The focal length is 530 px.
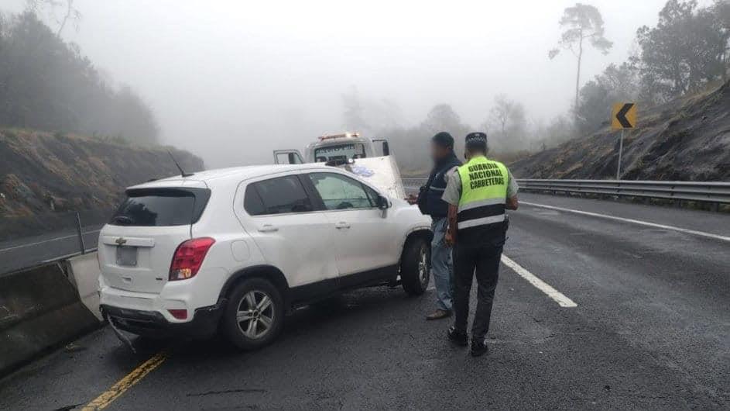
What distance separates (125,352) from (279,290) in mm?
1693

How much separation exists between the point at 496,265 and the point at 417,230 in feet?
6.91

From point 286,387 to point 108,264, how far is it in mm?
2159

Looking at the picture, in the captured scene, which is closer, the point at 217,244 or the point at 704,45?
the point at 217,244

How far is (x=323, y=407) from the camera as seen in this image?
12.4 ft

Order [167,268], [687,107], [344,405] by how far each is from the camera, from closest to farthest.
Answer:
[344,405], [167,268], [687,107]

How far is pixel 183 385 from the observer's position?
4324mm

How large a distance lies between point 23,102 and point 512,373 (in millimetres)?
40224

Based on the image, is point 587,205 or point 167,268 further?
point 587,205

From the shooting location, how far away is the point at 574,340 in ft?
15.7

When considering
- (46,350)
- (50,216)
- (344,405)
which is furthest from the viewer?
(50,216)

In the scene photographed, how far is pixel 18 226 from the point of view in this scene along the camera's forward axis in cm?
1691

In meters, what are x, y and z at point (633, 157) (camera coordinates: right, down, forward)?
(11.85, -2.10, 23.55)

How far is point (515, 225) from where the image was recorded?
13.3m

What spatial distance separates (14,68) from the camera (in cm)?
3581

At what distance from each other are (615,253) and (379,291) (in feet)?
13.8

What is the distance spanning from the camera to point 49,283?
228 inches

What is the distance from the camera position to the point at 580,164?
29797 millimetres

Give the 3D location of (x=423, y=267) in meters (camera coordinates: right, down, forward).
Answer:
(0.75, 0.79, 6.78)

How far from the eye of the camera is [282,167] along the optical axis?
560 centimetres

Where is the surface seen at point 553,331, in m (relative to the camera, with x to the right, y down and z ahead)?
(1.79, 1.19, 5.05)

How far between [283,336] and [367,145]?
399 inches

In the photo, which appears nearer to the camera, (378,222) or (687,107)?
(378,222)
